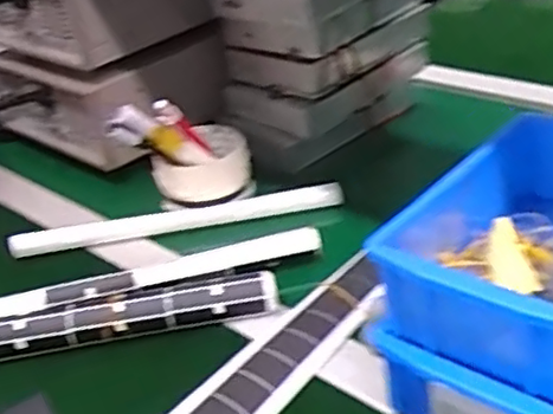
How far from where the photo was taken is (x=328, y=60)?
2.364 ft

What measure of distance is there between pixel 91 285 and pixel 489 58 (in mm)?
748

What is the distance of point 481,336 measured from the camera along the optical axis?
40.1cm

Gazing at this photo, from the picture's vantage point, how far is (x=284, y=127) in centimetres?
74.7

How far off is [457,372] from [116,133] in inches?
14.41

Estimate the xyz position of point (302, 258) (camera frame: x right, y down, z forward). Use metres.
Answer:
(0.021, 0.042, 0.610)

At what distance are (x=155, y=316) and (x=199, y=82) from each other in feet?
1.066

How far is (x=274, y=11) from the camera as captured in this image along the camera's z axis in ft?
2.304

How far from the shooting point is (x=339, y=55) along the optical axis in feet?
2.400

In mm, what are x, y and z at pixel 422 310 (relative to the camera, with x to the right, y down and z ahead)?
(80, 57, 408)

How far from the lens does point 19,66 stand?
79.1 cm

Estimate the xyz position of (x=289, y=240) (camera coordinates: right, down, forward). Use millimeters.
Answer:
(11, 28, 606)

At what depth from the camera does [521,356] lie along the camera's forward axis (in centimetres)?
39.8

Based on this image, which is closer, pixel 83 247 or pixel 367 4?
pixel 83 247

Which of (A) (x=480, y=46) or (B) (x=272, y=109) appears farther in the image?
(A) (x=480, y=46)

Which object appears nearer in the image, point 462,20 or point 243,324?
point 243,324

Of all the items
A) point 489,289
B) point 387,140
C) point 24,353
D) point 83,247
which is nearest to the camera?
point 489,289

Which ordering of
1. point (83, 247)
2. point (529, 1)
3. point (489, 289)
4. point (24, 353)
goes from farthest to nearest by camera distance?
point (529, 1)
point (83, 247)
point (24, 353)
point (489, 289)

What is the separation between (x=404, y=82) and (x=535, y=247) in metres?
0.395

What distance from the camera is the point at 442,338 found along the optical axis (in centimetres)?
41.4

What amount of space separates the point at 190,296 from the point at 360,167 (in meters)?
0.326

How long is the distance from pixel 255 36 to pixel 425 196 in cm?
37.3

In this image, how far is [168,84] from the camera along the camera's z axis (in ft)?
2.542
